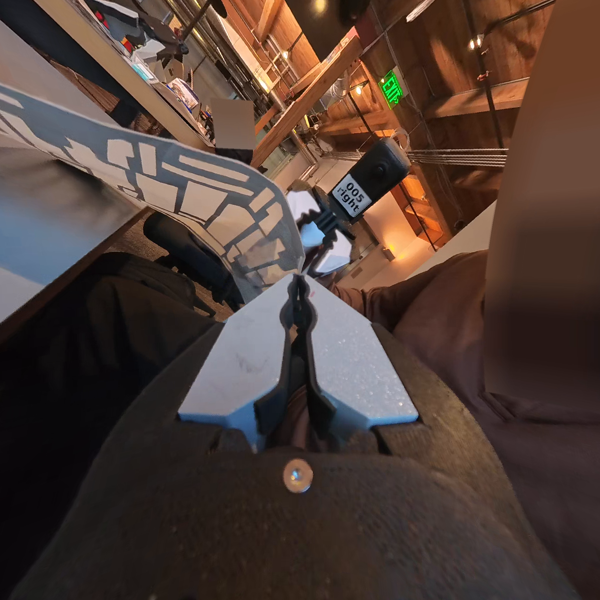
Q1. Looking at this photo, what's the depth of the spot at pixel (x=258, y=381)?
A1. 73 millimeters

Q2. Looking at this photo, what's the depth of the spot at pixel (x=181, y=52)?
A2. 599 millimeters

Q3. Please compute the straight-line distance between the spot at pixel (x=181, y=52) and the spot at pixel (x=484, y=157).
A3. 3534 millimeters

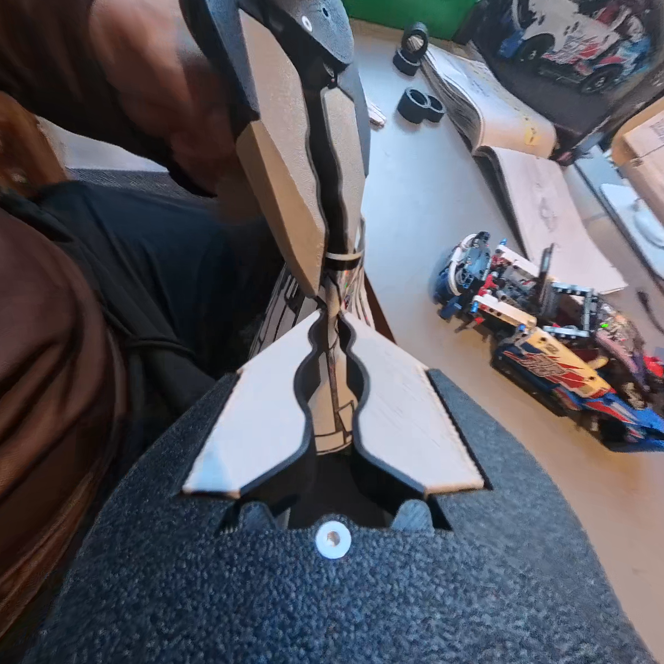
Q4. Looking at this photo, what's the depth of the spot at pixel (x=245, y=275)?
A4. 415 millimeters

Q5. Looking at this photo, what's the depth of the spot at pixel (x=18, y=287)?
A5. 186 millimeters

Q6. Please compute the straight-line distance between the spot at pixel (x=149, y=118) and the spot at pixel (x=18, y=287).
A6. 127 millimeters

